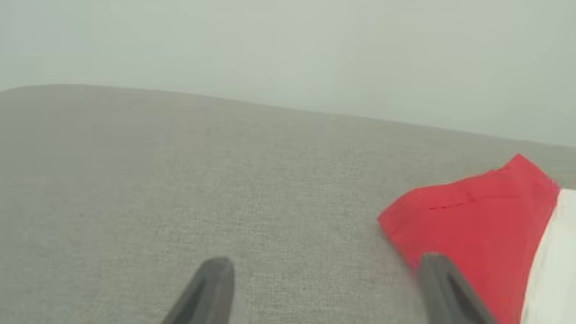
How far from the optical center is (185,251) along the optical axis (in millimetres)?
294

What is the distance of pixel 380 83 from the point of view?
0.68m

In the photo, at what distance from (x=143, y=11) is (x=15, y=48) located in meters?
0.19

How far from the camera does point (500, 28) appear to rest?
0.63 metres

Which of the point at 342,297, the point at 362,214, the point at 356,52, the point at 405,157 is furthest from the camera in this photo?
the point at 356,52

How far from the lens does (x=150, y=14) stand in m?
0.66

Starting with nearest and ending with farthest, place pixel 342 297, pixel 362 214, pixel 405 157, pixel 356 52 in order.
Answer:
pixel 342 297 → pixel 362 214 → pixel 405 157 → pixel 356 52

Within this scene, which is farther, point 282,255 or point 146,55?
point 146,55

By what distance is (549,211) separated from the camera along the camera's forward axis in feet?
0.91

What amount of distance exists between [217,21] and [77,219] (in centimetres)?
40.4

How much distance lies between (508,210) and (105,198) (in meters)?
0.26

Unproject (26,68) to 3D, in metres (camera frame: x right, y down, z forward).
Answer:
(-0.358, -0.125, 0.710)

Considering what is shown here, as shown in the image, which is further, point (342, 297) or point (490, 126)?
point (490, 126)

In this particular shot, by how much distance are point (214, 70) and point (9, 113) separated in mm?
299

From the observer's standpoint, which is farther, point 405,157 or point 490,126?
point 490,126

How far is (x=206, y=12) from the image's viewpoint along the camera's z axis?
0.65 meters

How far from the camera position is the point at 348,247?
310 mm

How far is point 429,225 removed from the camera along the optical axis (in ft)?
0.93

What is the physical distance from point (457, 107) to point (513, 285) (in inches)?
18.74

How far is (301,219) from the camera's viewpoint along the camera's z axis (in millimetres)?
331

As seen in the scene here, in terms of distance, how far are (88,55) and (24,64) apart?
0.10 m

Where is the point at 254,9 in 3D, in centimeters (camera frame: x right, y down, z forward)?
(-4.1, -19.0, 64.2)

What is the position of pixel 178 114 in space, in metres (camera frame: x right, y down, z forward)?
(-0.099, -0.041, 0.456)
